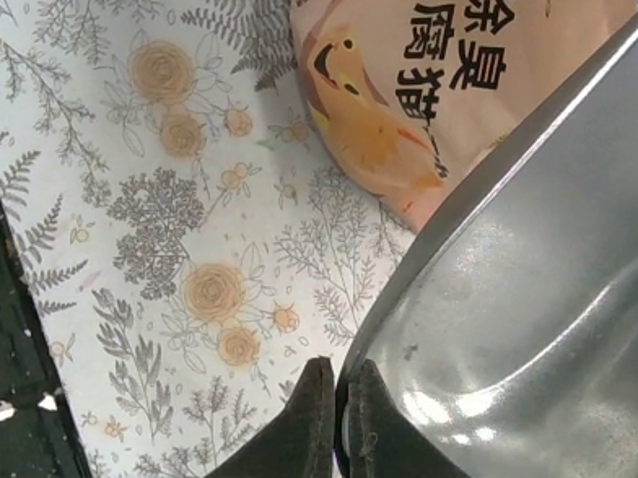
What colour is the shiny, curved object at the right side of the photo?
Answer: It is silver-grey.
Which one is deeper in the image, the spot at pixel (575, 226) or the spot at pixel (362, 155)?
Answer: spot at pixel (362, 155)
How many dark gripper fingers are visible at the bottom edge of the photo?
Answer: There are two gripper fingers.
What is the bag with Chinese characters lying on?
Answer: A flower-patterned surface
